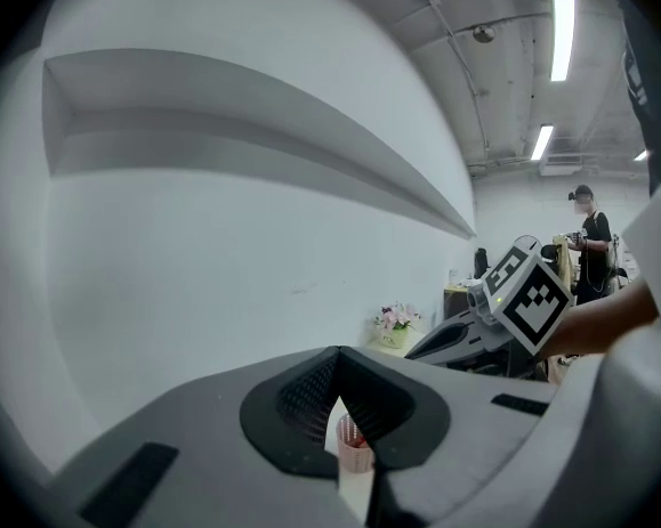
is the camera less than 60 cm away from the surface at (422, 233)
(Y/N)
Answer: N
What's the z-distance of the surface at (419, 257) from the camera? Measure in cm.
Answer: 100.2 cm
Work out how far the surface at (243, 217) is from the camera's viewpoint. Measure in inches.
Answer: 14.2 in
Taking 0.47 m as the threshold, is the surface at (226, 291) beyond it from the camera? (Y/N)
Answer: N
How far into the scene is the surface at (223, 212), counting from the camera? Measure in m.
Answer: 0.330 m
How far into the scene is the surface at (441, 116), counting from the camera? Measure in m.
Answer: 1.233 m
